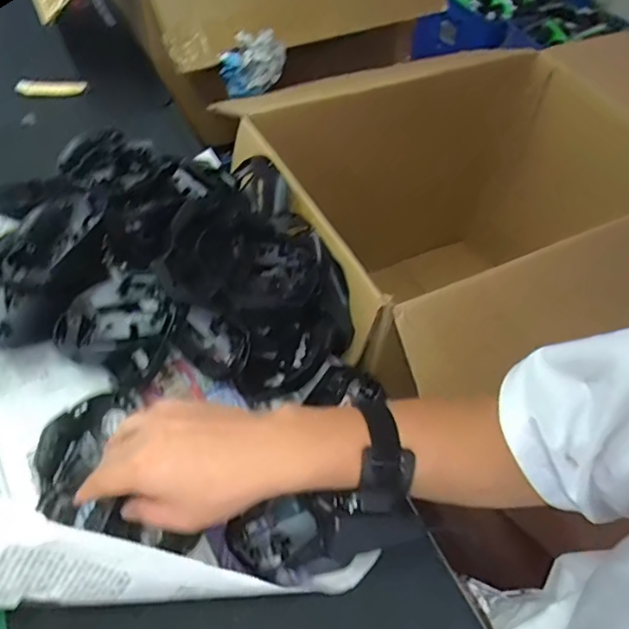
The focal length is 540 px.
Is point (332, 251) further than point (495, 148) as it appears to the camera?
No

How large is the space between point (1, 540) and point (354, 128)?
48.68 inches

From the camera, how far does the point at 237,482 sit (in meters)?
0.34

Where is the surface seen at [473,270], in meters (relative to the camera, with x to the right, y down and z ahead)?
(0.374, -0.104, 1.276)

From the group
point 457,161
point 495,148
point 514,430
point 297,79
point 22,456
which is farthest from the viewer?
point 297,79

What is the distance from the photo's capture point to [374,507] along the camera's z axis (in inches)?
14.48

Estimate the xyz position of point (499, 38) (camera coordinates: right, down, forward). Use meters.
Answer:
(0.613, -0.913, 1.802)

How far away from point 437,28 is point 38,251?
2.02m

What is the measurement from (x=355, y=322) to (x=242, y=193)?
18.3cm

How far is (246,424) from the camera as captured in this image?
0.35 metres

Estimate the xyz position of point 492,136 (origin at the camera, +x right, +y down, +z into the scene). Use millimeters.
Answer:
(342, -344, 1049)

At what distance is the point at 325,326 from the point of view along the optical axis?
51.5 centimetres

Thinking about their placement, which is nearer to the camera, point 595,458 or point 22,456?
point 595,458

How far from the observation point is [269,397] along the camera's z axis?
0.50 m

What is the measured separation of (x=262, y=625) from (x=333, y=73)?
117.8 cm

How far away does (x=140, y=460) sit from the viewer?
35.1cm

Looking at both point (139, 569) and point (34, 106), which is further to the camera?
point (34, 106)

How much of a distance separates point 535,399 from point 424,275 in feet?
3.17

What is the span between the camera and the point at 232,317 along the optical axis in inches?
18.42

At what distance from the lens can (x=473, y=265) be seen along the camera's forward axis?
127.3 cm

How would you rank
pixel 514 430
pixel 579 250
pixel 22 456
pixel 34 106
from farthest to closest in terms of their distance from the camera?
pixel 579 250 > pixel 34 106 > pixel 22 456 > pixel 514 430

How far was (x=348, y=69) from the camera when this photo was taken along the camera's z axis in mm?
1230

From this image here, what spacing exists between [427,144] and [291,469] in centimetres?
104.6
